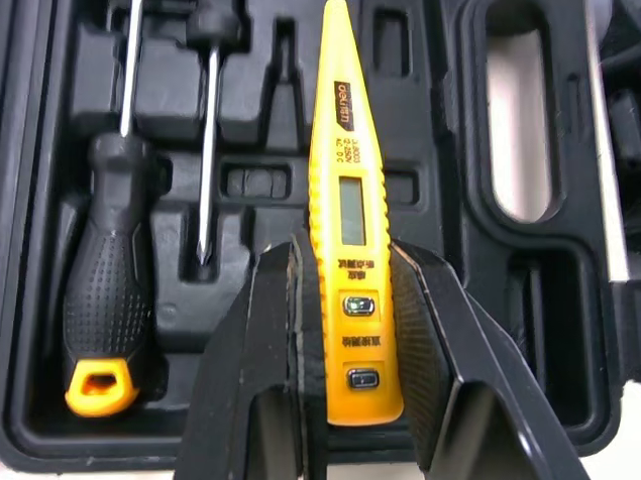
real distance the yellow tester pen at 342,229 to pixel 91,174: 9.6 cm
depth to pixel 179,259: 12.8 cm
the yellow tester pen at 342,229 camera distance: 9.0 cm
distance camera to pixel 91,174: 13.4 cm
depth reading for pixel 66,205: 12.6 cm
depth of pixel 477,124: 13.3 cm
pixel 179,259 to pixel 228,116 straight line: 5.0 cm
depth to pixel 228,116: 13.2 cm
